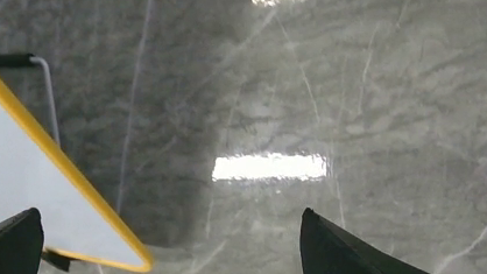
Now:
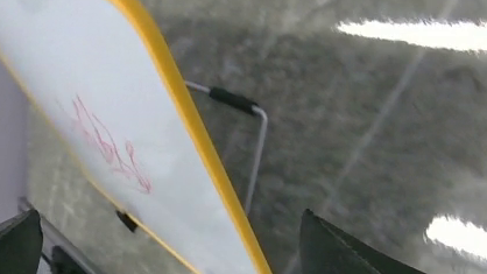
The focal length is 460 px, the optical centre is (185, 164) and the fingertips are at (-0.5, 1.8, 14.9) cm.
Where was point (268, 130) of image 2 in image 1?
[53, 75]
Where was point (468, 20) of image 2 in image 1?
out of view
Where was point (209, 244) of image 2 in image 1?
[36, 201]
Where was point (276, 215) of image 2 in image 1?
[90, 155]
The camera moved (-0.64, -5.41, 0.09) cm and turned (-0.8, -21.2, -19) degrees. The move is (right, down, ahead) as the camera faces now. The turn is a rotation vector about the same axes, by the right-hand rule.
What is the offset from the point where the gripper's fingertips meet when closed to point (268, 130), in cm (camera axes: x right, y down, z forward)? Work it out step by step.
Match in image 1: (53, 75)
Lens distortion: small
Without the rotation = (53, 75) rotated by (0.8, 21.2, 19) degrees = (260, 61)
Disparity in y = 61 - 130 = -69 px
Pixels from centre = 61 - 164 = -103 px
Depth = (focal length · move down - pixels from centre · move ahead) / disparity = (460 · (-5.41) - (-103) · 0.09) / (-69) = (-2488.6 - (-9.27)) / (-69) = -2479.33 / (-69) = 35.9 cm
Right of the camera = (x - centre x) · depth / focal length = (268 - 185) · 35.9 / 460 = 6.5 cm
Down from the camera = (y - centre y) · depth / focal length = (130 - 164) · 35.9 / 460 = -2.7 cm
Offset = (right, down, depth) - fingertips = (6.5, -2.7, 35.9) - (-0.5, 1.8, 14.9) = (7.0, -4.5, 21.0) cm
Between the fingers? no
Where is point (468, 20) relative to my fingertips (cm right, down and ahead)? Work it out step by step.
Match in image 1: out of view, so can't triangulate
Depth by eye ≈ 24.2 cm
Right of the camera ≈ 15.1 cm
Down from the camera ≈ -7.7 cm
Offset = (right, down, depth) - fingertips = (15.1, -7.7, 24.2) - (-0.5, 1.8, 14.9) = (15.6, -9.5, 9.3) cm
Between the fingers? no
